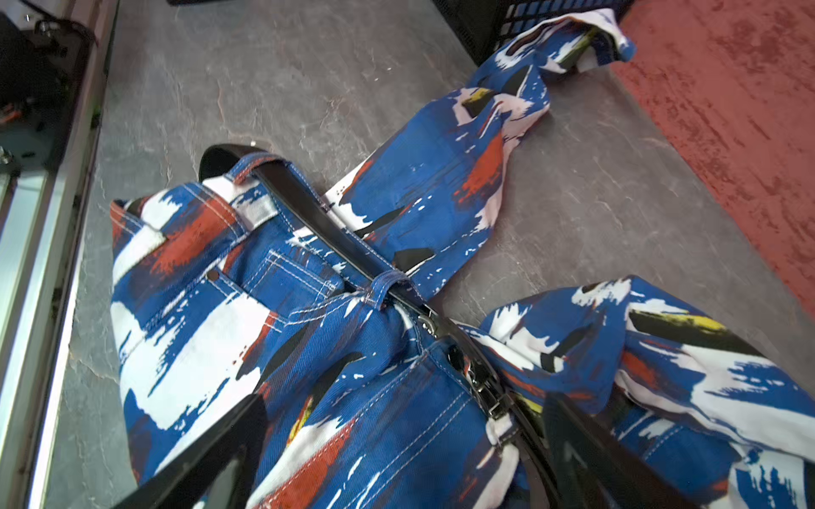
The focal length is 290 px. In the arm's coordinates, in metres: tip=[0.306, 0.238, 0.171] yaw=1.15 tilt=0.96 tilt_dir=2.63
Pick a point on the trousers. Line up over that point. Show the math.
Trousers: at (242, 310)
Spot straight below the gripper: (382, 413)
Gap right in the picture ≈ -0.100 m
Gap up in the picture ≈ 0.057 m
Picture right, in the arm's axes = (cos(yaw), sin(yaw)) = (cos(1.15), sin(1.15)) = (0.408, 0.913)
Picture up, in the arm's axes = (-sin(yaw), cos(yaw)) = (-0.913, 0.408)
Move = gap right · picture right + gap up · picture up = -0.100 · (0.408, 0.913) + 0.057 · (-0.913, 0.408) = (-0.093, -0.068) m
New position = tip + move = (0.306, 0.238) + (-0.093, -0.068) = (0.213, 0.170) m
Distance to move = √((-0.093)² + (-0.068)²) = 0.115 m
Lined up already (within 0.02 m)? 0.115 ≥ 0.02, so no
